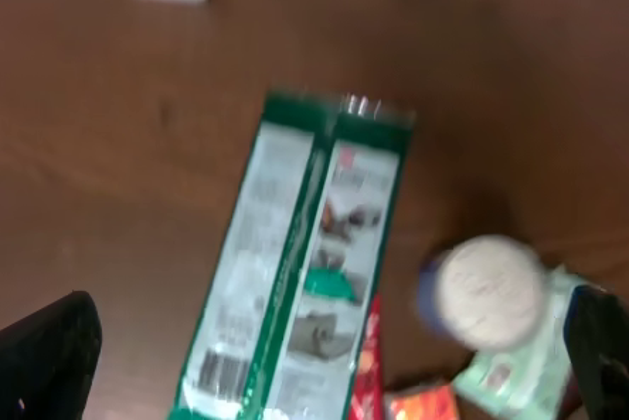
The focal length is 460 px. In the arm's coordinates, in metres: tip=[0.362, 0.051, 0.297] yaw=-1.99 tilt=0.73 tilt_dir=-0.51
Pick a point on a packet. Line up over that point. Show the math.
Packet: at (269, 365)
Spot straight below the gripper: (297, 310)
Error right in the image ≈ -0.021 m
Error up in the image ≈ -0.041 m
Image right, in the arm's axes = (cos(yaw), sin(yaw)) = (cos(-1.99), sin(-1.99)) = (-0.407, -0.913)
Image up, in the arm's axes = (-sin(yaw), cos(yaw)) = (0.913, -0.407)
Move = error right × image right + error up × image up = -0.021 × (-0.407, -0.913) + (-0.041) × (0.913, -0.407) = (-0.029, 0.036) m
Goal = tip + move = (0.362, 0.051) + (-0.029, 0.036) = (0.333, 0.087) m
Length of the move = √((-0.029)² + 0.036²) = 0.046 m
Already lined up (within 0.02 m)? 0.046 ≥ 0.02, so no
